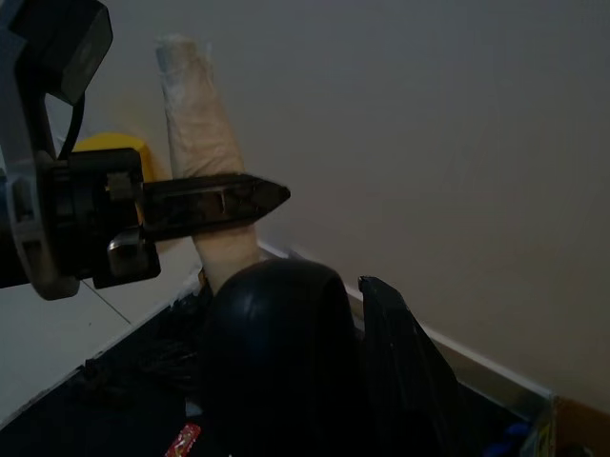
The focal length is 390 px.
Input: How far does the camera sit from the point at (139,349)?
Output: About 70.6 centimeters from the camera.
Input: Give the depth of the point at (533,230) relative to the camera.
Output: It's 44.2 centimeters away.
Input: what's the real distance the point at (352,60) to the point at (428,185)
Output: Around 18.4 centimeters.
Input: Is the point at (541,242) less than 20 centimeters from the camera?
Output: no
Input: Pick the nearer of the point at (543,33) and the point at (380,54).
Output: Looks like the point at (543,33).
